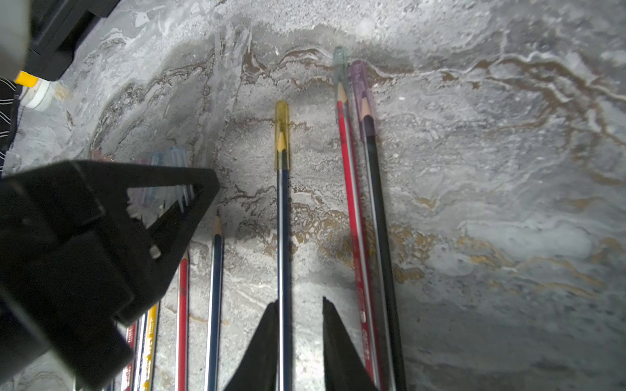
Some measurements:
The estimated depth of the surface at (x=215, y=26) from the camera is 21 centimeters.
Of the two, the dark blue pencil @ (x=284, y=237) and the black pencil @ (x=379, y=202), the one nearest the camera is the black pencil.
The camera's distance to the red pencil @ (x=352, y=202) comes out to 12 centimeters.
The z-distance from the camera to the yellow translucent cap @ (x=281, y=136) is 15 centimeters.
